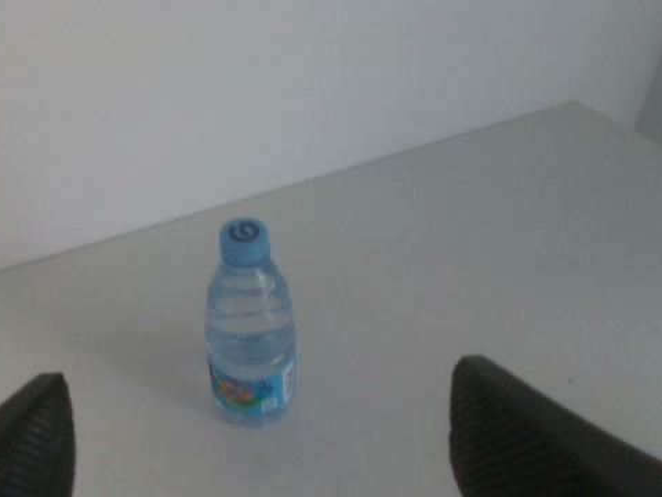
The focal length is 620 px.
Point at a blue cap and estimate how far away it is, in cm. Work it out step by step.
Pixel: (243, 232)
Endpoints: (219, 242), (269, 242)
Apparent size = 269 - 219 = 50 px
Physical size ≈ 3.2 cm
Distance from the camera = focal length × physical size / apparent size = 620 × 3.2 / 50 = 39.7 cm
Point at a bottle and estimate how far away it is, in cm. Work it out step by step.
Pixel: (250, 318)
Endpoints: (206, 322), (293, 322)
Apparent size = 293 - 206 = 87 px
Physical size ≈ 6.1 cm
Distance from the camera = focal length × physical size / apparent size = 620 × 6.1 / 87 = 43.5 cm
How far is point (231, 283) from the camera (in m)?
0.407
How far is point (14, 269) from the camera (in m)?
0.626
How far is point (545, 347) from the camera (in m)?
0.512
